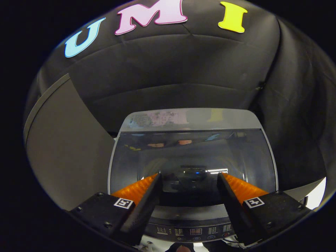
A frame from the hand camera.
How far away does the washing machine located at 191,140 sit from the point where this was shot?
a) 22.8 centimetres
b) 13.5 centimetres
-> a)
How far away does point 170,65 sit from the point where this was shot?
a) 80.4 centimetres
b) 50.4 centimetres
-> b)
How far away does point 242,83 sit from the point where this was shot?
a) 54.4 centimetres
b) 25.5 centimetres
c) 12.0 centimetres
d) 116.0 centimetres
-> a)
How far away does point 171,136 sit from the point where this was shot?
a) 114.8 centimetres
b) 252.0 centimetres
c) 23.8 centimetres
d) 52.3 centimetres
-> c)
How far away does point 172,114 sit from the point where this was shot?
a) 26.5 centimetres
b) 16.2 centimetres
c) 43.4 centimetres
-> a)
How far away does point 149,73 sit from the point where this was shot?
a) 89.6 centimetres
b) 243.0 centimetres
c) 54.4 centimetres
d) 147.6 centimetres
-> c)
